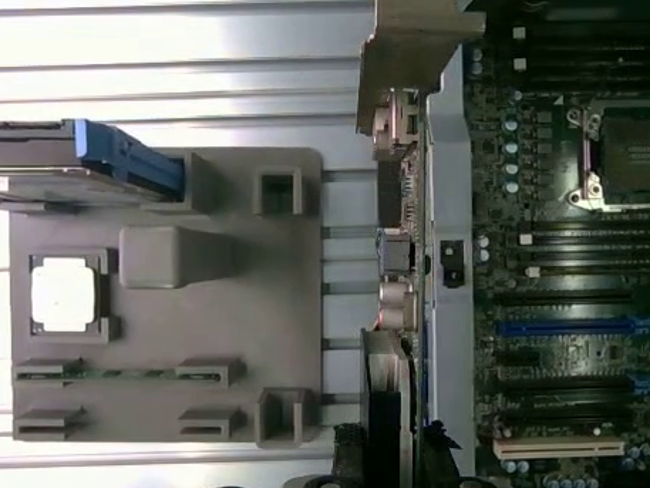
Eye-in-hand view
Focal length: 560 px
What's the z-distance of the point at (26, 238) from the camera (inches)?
It's roughly 16.0 inches from the lens.
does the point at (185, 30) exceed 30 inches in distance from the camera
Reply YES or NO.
NO
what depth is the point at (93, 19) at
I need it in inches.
Roughly 16.3 inches.
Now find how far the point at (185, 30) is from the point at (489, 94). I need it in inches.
It comes to 8.6 inches.
